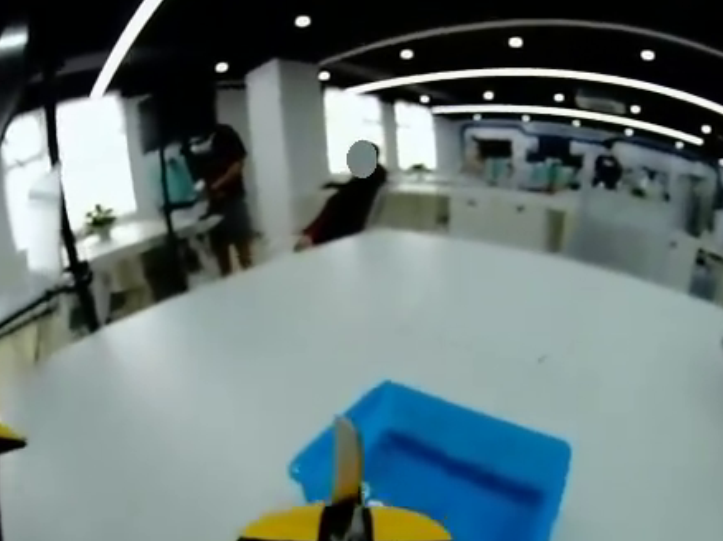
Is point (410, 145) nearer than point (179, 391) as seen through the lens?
No

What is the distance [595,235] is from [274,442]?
1438 millimetres

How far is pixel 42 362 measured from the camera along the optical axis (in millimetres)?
437

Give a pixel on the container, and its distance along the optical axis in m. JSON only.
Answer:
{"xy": [454, 482], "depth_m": 0.234}

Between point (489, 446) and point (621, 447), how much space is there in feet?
0.523

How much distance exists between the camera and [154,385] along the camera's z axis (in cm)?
37.8

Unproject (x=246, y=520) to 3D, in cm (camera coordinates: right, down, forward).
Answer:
(-8.6, 18.5, 20.4)

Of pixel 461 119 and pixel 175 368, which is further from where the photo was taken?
pixel 461 119

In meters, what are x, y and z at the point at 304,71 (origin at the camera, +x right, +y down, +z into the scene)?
(-0.609, -2.340, 3.567)

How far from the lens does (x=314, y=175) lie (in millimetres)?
4034

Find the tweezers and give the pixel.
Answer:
(347, 465)

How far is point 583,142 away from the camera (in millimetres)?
4103

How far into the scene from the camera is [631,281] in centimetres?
68.7

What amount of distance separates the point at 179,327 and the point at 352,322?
304 mm

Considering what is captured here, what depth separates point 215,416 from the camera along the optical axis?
0.325 metres

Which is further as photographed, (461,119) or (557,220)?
(461,119)

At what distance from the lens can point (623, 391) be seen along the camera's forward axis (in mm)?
320

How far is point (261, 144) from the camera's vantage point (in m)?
3.800

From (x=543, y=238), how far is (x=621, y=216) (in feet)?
3.874
